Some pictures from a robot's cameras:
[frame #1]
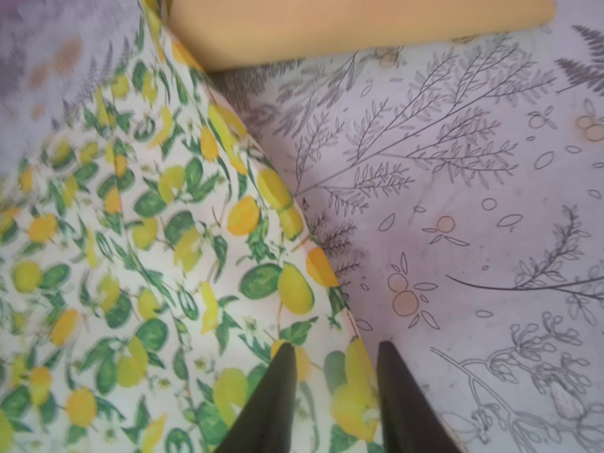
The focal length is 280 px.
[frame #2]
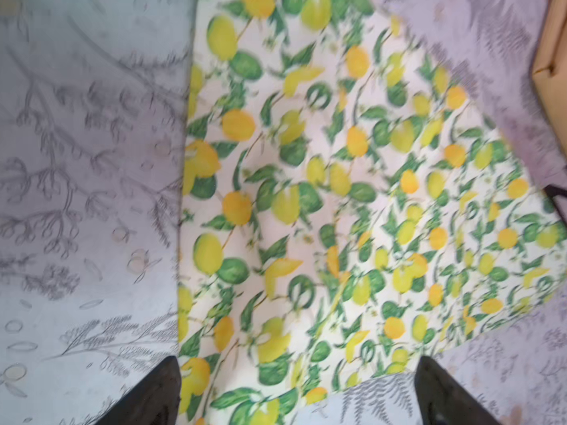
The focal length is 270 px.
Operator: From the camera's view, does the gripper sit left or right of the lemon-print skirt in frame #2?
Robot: Left
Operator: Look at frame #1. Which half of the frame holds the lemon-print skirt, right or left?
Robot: Left
